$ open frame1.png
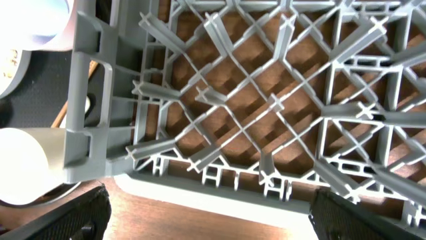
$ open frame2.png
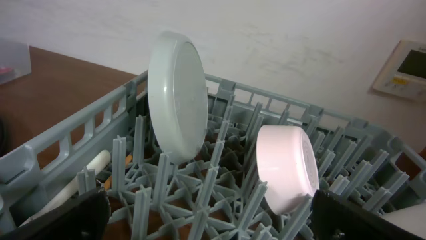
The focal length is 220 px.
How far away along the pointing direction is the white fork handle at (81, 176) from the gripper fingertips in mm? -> 73
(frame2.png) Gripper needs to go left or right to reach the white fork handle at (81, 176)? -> left
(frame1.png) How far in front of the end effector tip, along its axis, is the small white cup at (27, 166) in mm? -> 96
